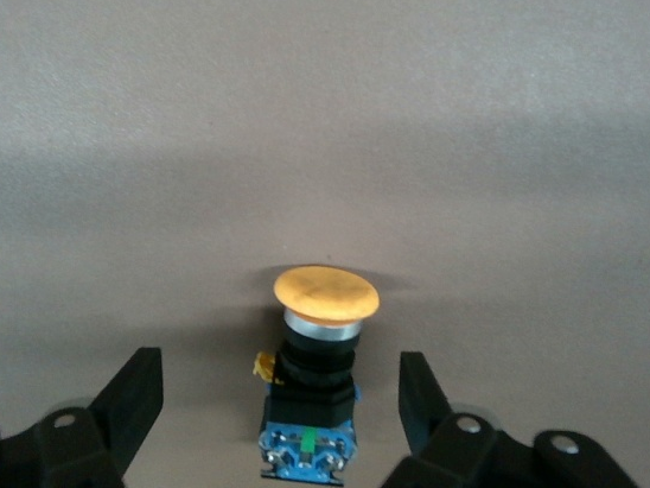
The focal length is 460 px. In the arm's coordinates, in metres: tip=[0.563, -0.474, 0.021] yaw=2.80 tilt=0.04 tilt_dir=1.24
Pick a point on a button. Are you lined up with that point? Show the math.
Button: at (313, 374)
Spot straight below the gripper: (281, 378)
Error right in the image ≈ 0.012 m
Error up in the image ≈ 0.002 m
Image right, in the arm's axes = (cos(yaw), sin(yaw)) = (cos(2.80), sin(2.80)) = (-0.942, 0.335)
Image up, in the arm's axes = (-sin(yaw), cos(yaw)) = (-0.335, -0.942)
Move = error right * image right + error up * image up = 0.012 * (-0.942, 0.335) + 0.002 * (-0.335, -0.942) = (-0.012, 0.002) m
Goal = tip + move = (0.563, -0.474) + (-0.012, 0.002) = (0.551, -0.472) m
Length of the move = sqrt((-0.012)^2 + 0.002^2) = 0.012 m
Lined up (within 0.02 m)? 0.012 < 0.02, so yes
